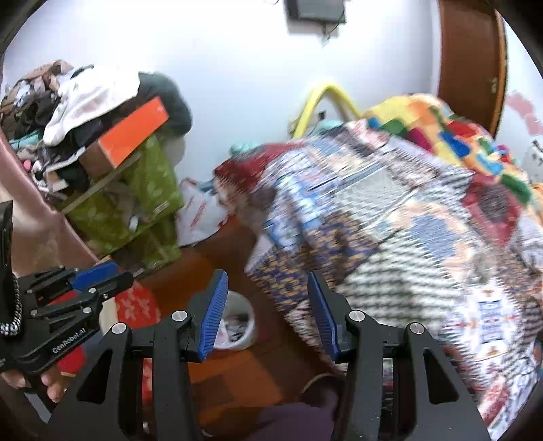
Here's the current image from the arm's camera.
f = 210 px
est. distance the surface at (x=266, y=52) to the surface at (x=369, y=138) (centimeters): 75.6
the surface at (x=266, y=52) depth estimate (centimeters): 86.2
camera range to the surface at (x=203, y=252) (centimeters): 99.8
